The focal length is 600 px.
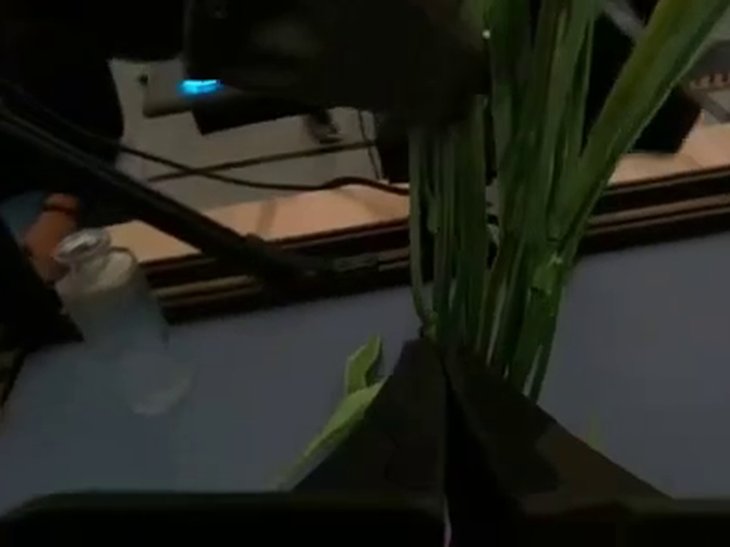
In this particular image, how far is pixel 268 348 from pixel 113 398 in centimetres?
11.8

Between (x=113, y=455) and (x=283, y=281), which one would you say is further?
(x=283, y=281)

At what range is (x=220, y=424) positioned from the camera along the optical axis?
0.413 meters

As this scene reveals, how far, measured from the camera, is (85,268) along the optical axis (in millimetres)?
375

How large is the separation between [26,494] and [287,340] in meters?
0.197

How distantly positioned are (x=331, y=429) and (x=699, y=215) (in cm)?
35.5

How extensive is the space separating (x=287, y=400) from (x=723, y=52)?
3.239m

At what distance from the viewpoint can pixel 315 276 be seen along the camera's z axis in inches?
19.66

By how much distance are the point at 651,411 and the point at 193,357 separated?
1.077 feet

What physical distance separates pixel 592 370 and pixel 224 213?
0.411 meters

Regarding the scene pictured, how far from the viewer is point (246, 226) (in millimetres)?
613

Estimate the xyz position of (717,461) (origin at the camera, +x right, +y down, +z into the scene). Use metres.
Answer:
(0.201, 0.107, 0.334)

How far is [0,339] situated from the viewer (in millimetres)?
490

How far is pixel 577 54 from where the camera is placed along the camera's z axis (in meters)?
0.117

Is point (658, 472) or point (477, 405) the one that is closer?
point (477, 405)

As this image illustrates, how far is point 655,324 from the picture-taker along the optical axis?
1.391 ft

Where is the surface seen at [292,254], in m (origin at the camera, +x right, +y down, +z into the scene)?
(-0.059, -0.016, 0.502)

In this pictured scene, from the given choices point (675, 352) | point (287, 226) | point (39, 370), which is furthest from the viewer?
point (287, 226)

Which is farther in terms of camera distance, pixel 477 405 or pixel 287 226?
pixel 287 226

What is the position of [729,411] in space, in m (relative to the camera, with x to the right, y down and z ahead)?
(0.222, 0.084, 0.358)

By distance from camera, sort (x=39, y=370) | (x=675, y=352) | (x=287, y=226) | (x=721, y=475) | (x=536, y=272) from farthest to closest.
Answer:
1. (x=287, y=226)
2. (x=39, y=370)
3. (x=675, y=352)
4. (x=721, y=475)
5. (x=536, y=272)

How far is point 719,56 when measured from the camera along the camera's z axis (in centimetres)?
282.0

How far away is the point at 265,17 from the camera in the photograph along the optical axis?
11.4 centimetres
